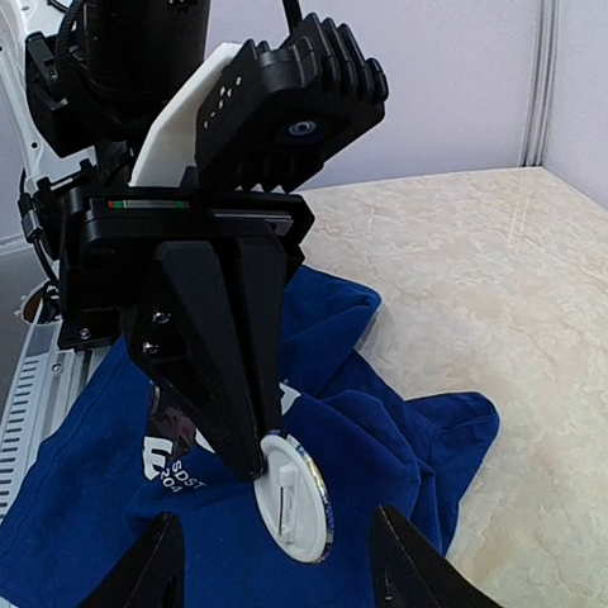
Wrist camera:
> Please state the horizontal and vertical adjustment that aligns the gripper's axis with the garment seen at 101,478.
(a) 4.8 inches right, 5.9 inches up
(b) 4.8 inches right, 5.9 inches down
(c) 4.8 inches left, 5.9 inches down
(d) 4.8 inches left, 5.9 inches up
c
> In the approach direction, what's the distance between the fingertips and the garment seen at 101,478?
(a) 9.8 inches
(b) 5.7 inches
b
